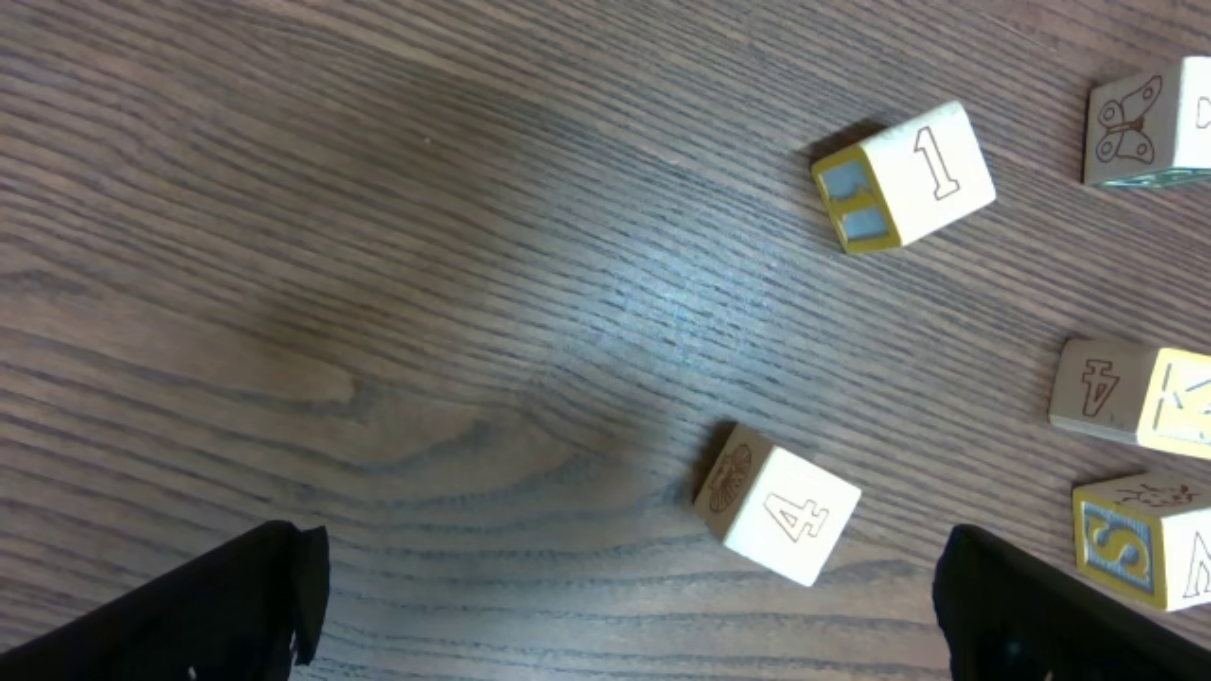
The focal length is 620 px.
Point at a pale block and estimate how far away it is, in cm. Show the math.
Pixel: (776, 504)
Opposite edges: (711, 473), (834, 540)
Size in the image = sqrt((834 - 711)**2 + (540 - 473)**2) = 140 px
Actual size ~ 3.8 cm
Depth = focal length * actual size / size in the image = 620 * 3.8 / 140 = 16.8 cm
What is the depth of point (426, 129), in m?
0.172
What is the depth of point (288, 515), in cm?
17.4
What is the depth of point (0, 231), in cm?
15.9
